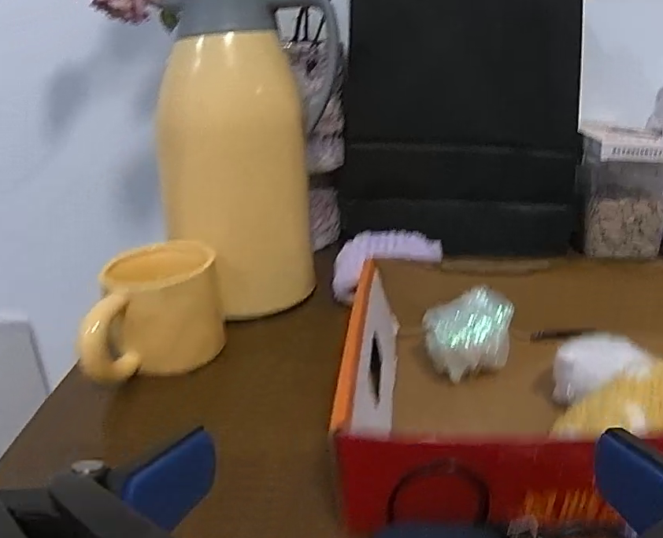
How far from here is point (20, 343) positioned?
35.66 inches

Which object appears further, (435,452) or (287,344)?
(287,344)

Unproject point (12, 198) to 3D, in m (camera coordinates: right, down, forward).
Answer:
(-0.505, -0.114, 0.822)

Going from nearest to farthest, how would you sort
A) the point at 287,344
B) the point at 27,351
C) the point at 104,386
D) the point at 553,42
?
the point at 104,386 → the point at 287,344 → the point at 553,42 → the point at 27,351

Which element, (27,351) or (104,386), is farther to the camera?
(27,351)

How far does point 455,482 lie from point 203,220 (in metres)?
0.323

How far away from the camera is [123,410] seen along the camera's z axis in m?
0.397

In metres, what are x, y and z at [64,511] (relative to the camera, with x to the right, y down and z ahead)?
(-0.045, 0.038, 0.082)

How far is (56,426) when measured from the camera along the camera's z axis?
0.378 metres

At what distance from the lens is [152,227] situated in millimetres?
808

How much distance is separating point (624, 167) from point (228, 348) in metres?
0.443

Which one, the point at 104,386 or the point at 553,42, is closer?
the point at 104,386

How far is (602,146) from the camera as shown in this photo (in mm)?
538

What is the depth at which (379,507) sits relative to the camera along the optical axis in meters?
0.263

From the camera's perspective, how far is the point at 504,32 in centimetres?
56.1

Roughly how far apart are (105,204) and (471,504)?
70.8 cm

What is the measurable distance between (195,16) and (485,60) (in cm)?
30.1

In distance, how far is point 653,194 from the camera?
58.9cm

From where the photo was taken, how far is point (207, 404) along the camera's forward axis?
402 mm

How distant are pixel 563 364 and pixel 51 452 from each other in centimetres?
34.5

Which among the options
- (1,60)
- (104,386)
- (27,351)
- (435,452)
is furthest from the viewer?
(27,351)

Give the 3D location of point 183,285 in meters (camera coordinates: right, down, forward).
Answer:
(-0.109, 0.011, 0.421)

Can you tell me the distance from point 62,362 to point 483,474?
0.857 metres
